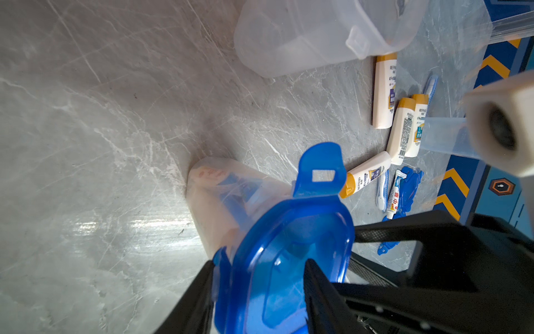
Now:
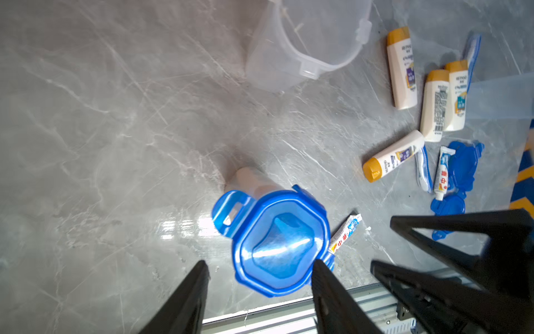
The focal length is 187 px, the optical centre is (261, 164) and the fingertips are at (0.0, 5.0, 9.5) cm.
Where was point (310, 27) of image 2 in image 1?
out of view
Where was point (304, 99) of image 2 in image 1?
[294, 95]
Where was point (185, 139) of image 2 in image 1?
[129, 112]
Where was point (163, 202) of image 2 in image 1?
[76, 206]
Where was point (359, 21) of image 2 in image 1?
out of view
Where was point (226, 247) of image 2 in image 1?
[174, 271]
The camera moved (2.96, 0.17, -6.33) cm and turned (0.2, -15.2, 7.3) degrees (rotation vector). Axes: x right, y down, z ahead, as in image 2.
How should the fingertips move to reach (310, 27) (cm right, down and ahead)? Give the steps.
In image 1: out of view, so can't triangulate
Estimated depth ~ 18.7 cm
Right of the camera ~ 4.9 cm
Down from the camera ~ -12.8 cm
From the fingertips = (right, down, depth) - fingertips = (4.9, -12.8, 18.7) - (0.0, 5.0, 9.5) = (4.9, -17.8, 9.2) cm
Between the fingers? no
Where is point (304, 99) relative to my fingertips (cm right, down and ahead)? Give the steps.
In image 1: (294, 95)
Lens distortion: small
Corrected for the turn = (294, 95) rotated by (-0.2, 15.2, -7.3) degrees = (339, 83)
Disparity in x = 339 - 304 = 35 px
Pixels from centre = 339 - 261 = 78 px
Depth = (focal length * move right - pixels from centre * move ahead) / disparity = (187 * 2.96 - 78 * (-6.33)) / 35 = (553.52 - (-493.74)) / 35 = 1047.26 / 35 = 29.9 cm
Right of the camera ~ 6.9 cm
Down from the camera ~ -9.7 cm
From the fingertips = (right, down, depth) - fingertips = (6.9, -9.7, 29.9) - (0.0, 5.0, 9.5) = (6.9, -14.7, 20.4) cm
Between the fingers? no
